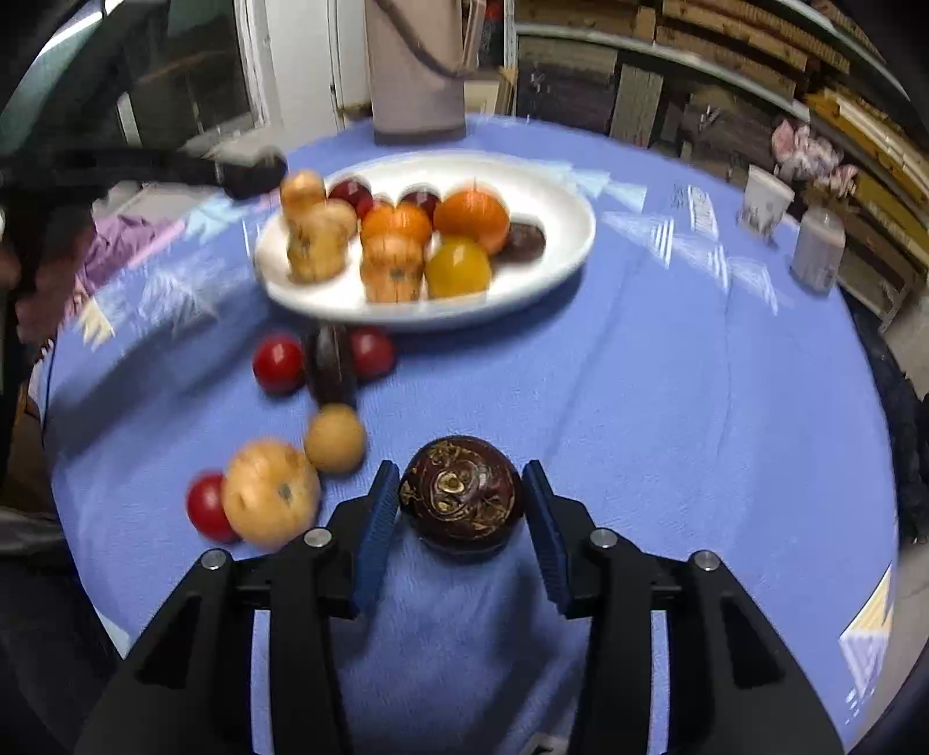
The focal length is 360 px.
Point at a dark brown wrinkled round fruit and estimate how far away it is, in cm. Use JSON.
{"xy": [459, 488], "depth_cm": 10.8}
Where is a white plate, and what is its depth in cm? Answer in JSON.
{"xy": [530, 192], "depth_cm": 28.6}
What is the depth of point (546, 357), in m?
0.193
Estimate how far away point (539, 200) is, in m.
0.279
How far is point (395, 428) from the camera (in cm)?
16.8
